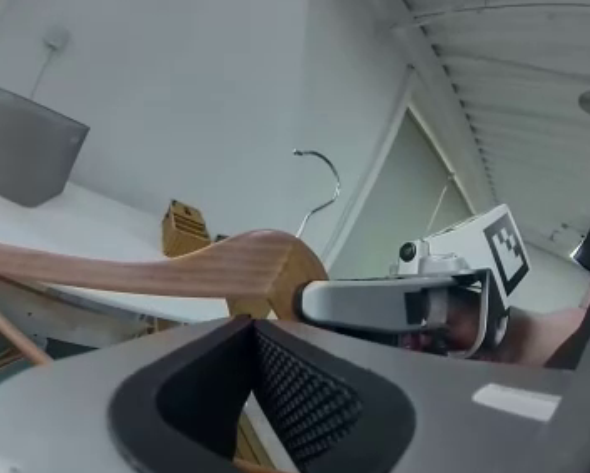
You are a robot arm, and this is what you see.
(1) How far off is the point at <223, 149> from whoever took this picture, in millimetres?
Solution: Its depth is about 1172 mm.
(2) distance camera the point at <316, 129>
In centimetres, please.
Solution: 144 cm.
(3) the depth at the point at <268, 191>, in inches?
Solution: It's about 56 in away.
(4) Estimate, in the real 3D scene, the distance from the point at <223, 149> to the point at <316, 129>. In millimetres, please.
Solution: Somewhere around 606 mm.
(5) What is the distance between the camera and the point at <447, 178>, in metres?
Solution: Around 3.13 m.
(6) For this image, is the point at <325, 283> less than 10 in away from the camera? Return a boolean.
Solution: true
